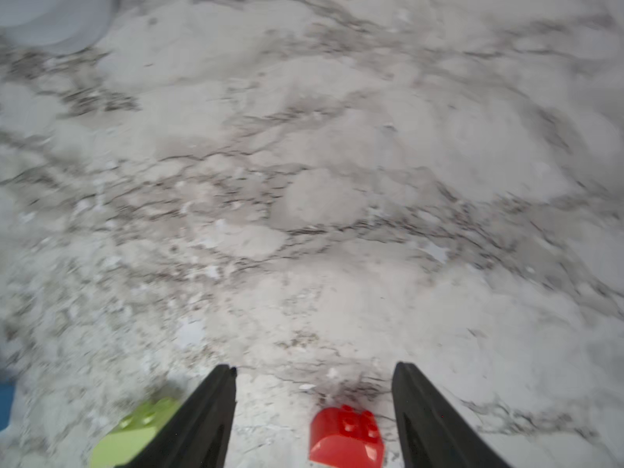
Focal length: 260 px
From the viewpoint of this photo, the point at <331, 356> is 8 in away.
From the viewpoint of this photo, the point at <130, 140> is 9 in away.
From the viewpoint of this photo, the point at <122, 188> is 8 in away.
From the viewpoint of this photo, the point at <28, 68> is 9 in away.
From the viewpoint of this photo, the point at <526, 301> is 8 in away.
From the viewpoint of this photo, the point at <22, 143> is 9 in away.
